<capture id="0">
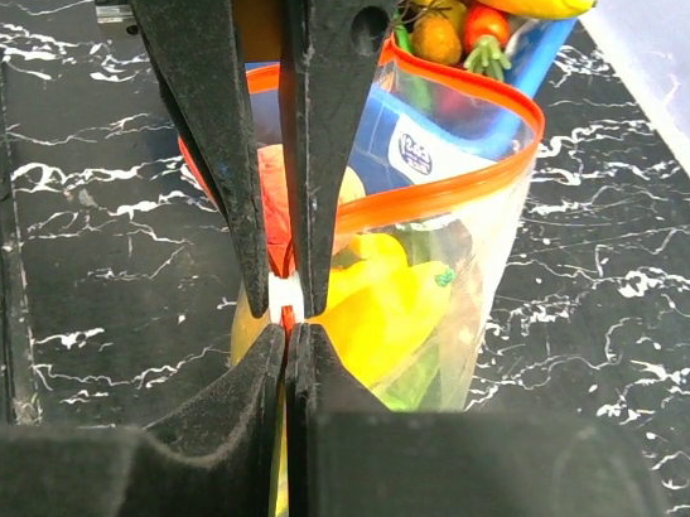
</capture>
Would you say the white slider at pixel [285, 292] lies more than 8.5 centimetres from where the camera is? yes
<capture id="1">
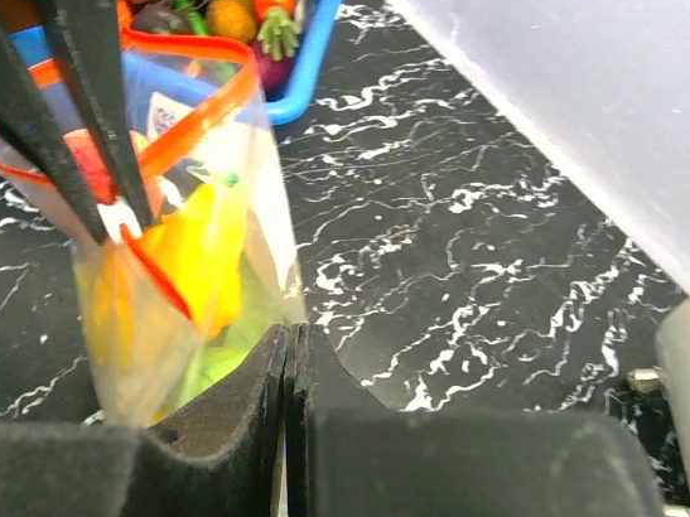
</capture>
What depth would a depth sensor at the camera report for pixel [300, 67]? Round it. Depth: 43 centimetres.
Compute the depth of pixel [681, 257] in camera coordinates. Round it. The depth is 65 centimetres.
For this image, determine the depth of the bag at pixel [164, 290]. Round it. Looks like 19 centimetres.
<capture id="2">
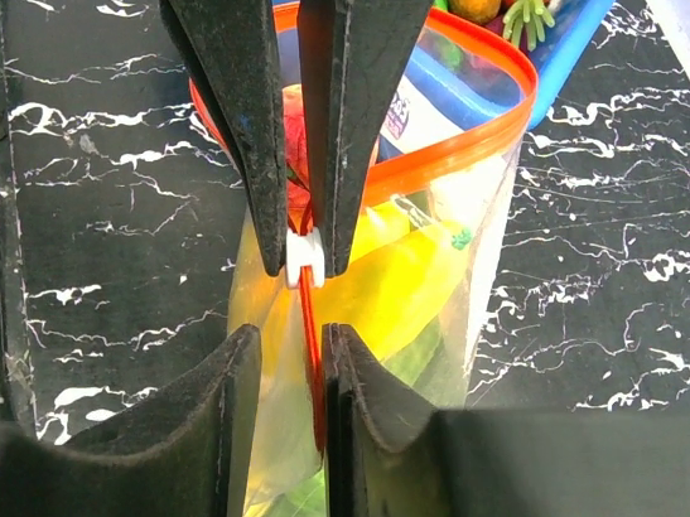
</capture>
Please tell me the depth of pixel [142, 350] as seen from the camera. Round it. About 33 centimetres.
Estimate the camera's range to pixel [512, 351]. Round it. Close to 42 centimetres.
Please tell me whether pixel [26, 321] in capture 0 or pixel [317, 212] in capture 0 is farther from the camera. Probably pixel [26, 321] in capture 0.
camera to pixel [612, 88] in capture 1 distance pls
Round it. The camera is 65 centimetres from pixel [612, 88] in capture 1.
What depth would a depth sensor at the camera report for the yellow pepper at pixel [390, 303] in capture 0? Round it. The depth is 17 centimetres.
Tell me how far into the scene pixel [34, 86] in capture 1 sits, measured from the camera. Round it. That's 14 centimetres.
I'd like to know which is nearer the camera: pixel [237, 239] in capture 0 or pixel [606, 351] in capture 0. Pixel [237, 239] in capture 0 sits closer.
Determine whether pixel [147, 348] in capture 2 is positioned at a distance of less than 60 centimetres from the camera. yes
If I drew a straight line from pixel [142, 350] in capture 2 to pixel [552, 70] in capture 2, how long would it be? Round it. That's roughly 32 centimetres.
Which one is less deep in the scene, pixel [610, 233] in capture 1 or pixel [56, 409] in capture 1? Pixel [56, 409] in capture 1.
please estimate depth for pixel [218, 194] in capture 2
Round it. 39 centimetres from the camera.
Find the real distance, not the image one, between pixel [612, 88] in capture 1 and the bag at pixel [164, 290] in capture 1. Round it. roughly 63 centimetres
